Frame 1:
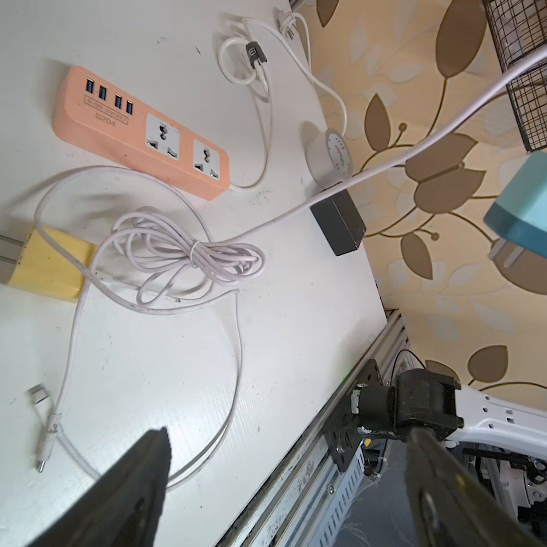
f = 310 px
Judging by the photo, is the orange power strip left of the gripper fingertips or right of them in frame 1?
left
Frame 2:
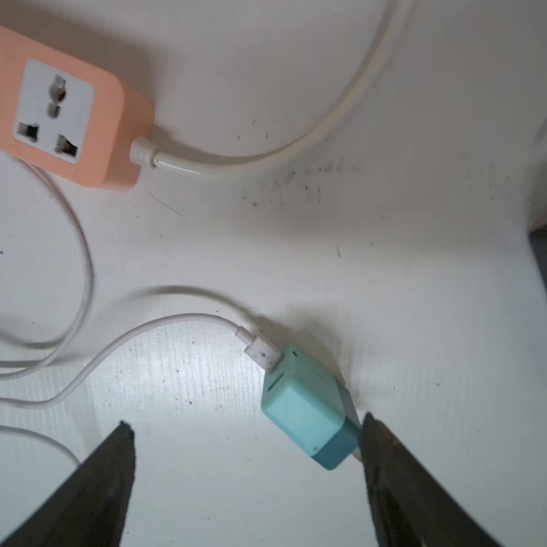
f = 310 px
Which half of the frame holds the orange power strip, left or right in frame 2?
left
